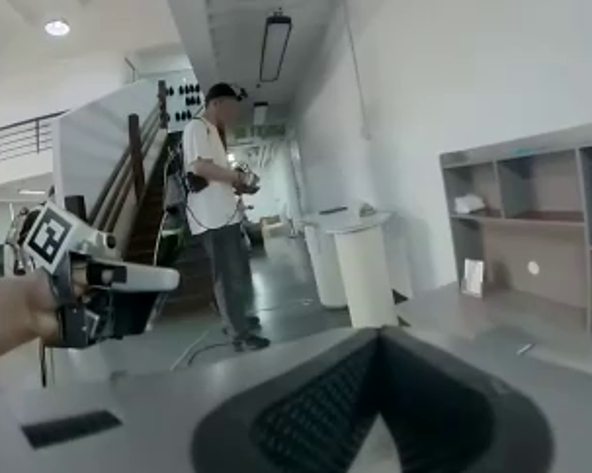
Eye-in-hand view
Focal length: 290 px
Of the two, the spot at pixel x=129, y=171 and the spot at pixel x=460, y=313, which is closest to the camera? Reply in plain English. It looks like the spot at pixel x=460, y=313 is nearer.
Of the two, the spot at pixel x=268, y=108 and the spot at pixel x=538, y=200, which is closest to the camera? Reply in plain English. It looks like the spot at pixel x=538, y=200 is nearer.
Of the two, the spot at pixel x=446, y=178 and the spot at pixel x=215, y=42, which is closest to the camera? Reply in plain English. It looks like the spot at pixel x=446, y=178 is nearer.
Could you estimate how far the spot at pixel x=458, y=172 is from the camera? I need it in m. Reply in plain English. The depth is 1.109 m.
